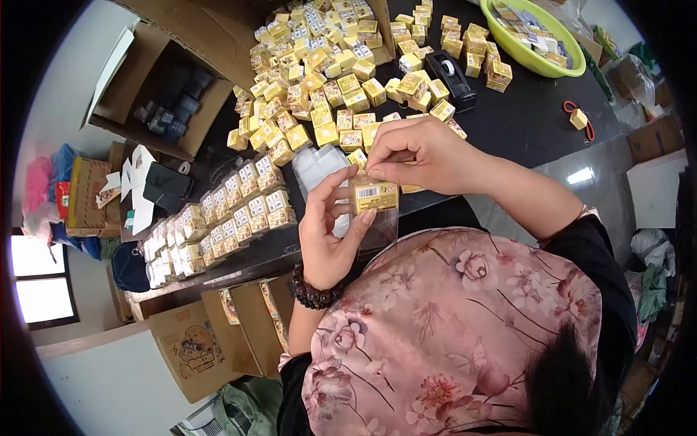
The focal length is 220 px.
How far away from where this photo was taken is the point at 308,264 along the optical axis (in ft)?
0.813

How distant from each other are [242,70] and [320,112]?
0.243m

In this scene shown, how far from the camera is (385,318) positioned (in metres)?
0.220

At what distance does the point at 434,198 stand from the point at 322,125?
0.293 m

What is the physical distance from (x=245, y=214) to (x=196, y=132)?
45.6cm

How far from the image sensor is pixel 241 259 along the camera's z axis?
572mm

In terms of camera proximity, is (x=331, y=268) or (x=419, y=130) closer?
(x=419, y=130)

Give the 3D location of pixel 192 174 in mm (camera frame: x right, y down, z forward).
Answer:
(-574, -171, 628)

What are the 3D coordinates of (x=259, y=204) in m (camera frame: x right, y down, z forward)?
(-0.221, -0.043, 0.487)

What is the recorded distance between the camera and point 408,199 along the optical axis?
0.463 m

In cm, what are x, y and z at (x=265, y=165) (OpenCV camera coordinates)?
(-20.7, -13.3, 48.2)

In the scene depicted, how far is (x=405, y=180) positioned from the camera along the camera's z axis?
0.669 feet

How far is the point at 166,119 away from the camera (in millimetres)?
511

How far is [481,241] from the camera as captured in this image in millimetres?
222

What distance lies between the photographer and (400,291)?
0.237 m

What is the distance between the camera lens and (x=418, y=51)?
15.94 inches

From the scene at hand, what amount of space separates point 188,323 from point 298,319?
3.670 feet

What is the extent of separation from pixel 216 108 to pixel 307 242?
2.303 ft

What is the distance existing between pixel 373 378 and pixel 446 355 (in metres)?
0.078
